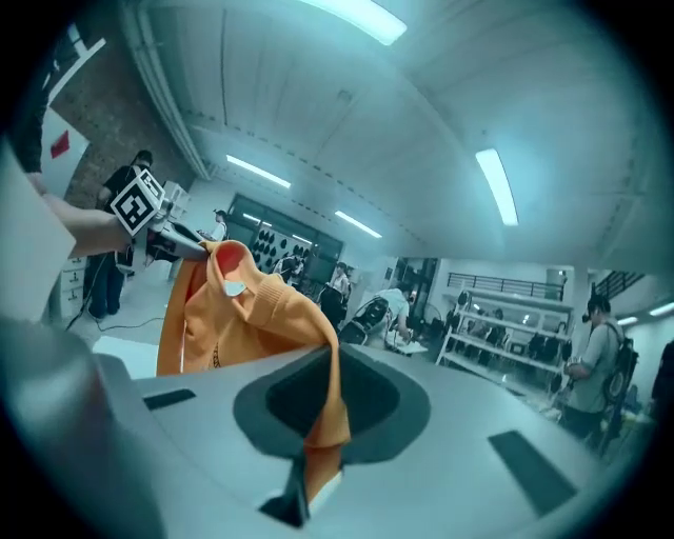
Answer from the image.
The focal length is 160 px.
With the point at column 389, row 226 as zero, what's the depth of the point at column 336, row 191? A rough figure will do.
-0.7 m

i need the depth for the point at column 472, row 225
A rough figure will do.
2.1 m

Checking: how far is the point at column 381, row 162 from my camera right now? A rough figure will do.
1.8 m

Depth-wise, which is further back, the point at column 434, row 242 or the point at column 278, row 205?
The point at column 278, row 205

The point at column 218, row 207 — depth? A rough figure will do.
3.4 m

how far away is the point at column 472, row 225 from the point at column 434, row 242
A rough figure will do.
1.2 m

